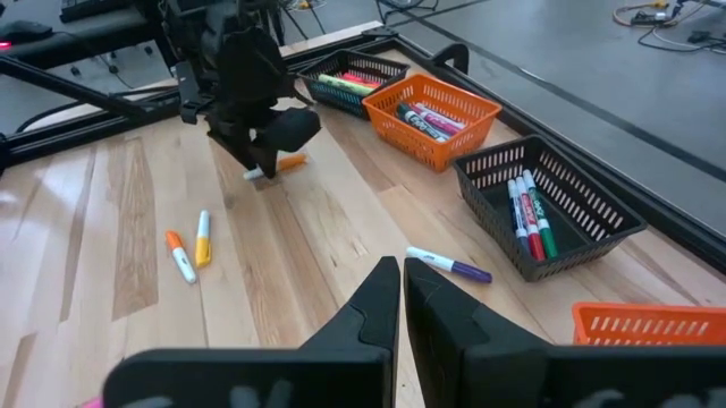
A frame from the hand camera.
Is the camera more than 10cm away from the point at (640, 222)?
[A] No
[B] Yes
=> B
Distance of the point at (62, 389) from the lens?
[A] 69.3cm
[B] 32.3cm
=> B
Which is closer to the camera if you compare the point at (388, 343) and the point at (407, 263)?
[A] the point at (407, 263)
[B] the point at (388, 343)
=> B
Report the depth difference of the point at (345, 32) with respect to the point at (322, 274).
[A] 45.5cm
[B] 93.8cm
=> A
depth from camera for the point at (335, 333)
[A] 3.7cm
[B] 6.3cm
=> B
